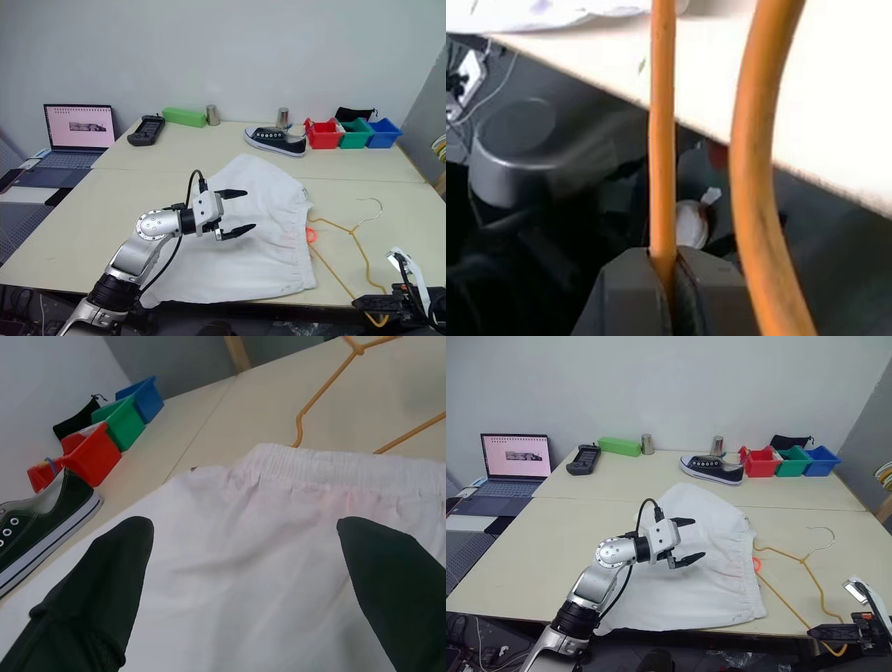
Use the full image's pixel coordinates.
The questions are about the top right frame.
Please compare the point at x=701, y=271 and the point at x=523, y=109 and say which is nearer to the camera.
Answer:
the point at x=701, y=271
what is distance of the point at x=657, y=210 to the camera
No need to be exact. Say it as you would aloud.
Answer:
ninety millimetres
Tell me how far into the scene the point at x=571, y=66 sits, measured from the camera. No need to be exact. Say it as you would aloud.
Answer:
one hundred ninety-seven millimetres
